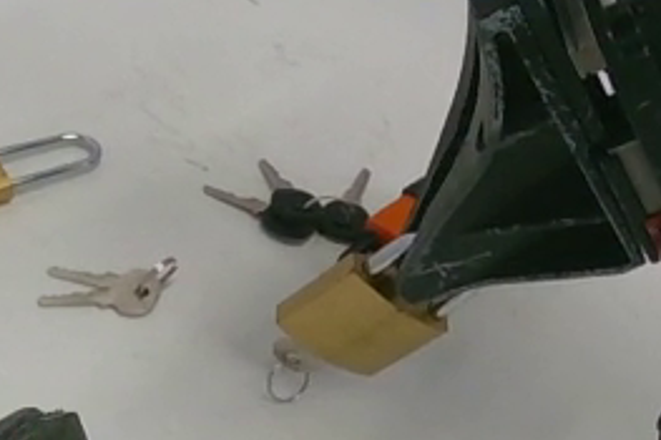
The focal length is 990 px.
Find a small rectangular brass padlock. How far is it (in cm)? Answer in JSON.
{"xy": [340, 318], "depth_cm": 34.1}
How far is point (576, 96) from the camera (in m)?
0.247
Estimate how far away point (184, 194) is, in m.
0.437
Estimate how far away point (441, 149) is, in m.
0.315
